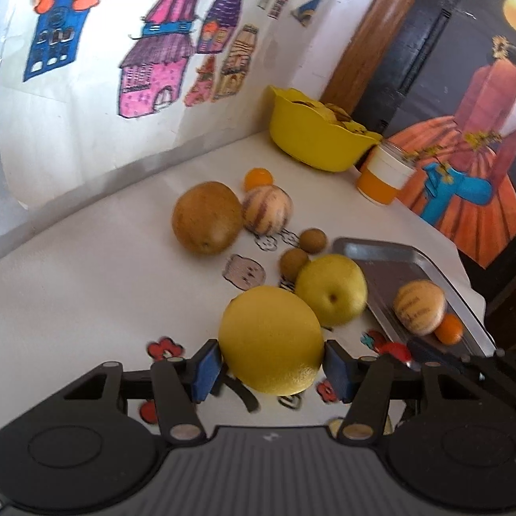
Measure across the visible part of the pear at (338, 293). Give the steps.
Actual span: about 5.2 cm
Opposite edges: (310, 259), (357, 317)
Span in pixels = sqrt((357 - 310)^2 + (317 - 259)^2) = 75 px
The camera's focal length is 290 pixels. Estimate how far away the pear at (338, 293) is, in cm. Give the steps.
Depth = focal length * actual span / span in pixels = 290 * 5.2 / 75 = 20.1 cm
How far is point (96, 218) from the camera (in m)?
0.19
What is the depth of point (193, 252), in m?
0.21
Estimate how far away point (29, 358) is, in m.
0.10
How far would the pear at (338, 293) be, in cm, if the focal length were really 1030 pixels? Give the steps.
Depth = focal length * actual span / span in pixels = 1030 * 5.2 / 75 = 71.4 cm
